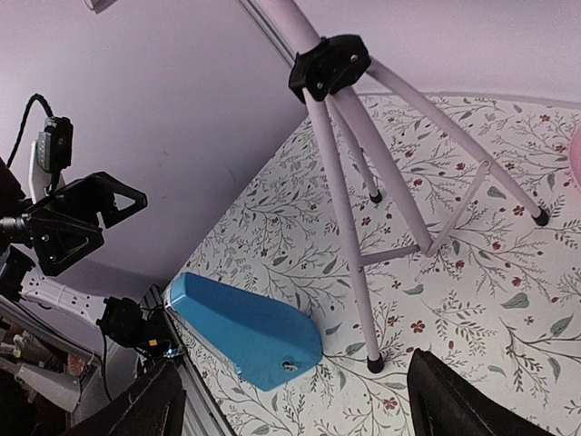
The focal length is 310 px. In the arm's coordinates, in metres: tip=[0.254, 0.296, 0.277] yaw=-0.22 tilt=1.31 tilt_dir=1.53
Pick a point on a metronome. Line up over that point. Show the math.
Metronome: pixel (246, 331)
Going straight down, the gripper lands at: (440, 421)
Offset right in the image ≈ -0.162 m
Offset up in the image ≈ 0.119 m
Image right, in the arm's axes = (cos(yaw), sin(yaw)) = (cos(-0.22), sin(-0.22)) = (0.976, -0.218)
Image up, in the arm's axes = (-sin(yaw), cos(yaw)) = (0.218, 0.976)
Move = offset right * image right + offset up * image up = -0.162 * (0.976, -0.218) + 0.119 * (0.218, 0.976) = (-0.132, 0.151) m
Target = tip + move = (0.254, 0.296) + (-0.132, 0.151) = (0.122, 0.447) m
Length of the move = sqrt((-0.132)^2 + 0.151^2) = 0.201 m
Lined up before moving (within 0.02 m)? 0.201 >= 0.02, so no
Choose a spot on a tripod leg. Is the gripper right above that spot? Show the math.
Tripod leg: pixel (344, 235)
Going straight down, the gripper lands at: (440, 421)
Offset right in the image ≈ -0.009 m
Offset up in the image ≈ 0.135 m
Image right, in the arm's axes = (cos(yaw), sin(yaw)) = (cos(-0.22), sin(-0.22)) = (0.976, -0.218)
Image up, in the arm's axes = (-sin(yaw), cos(yaw)) = (0.218, 0.976)
Move = offset right * image right + offset up * image up = -0.009 * (0.976, -0.218) + 0.135 * (0.218, 0.976) = (0.021, 0.134) m
Target = tip + move = (0.254, 0.296) + (0.021, 0.134) = (0.275, 0.430) m
Length of the move = sqrt(0.021^2 + 0.134^2) = 0.136 m
Lined up (within 0.02 m)? 0.136 >= 0.02, so no
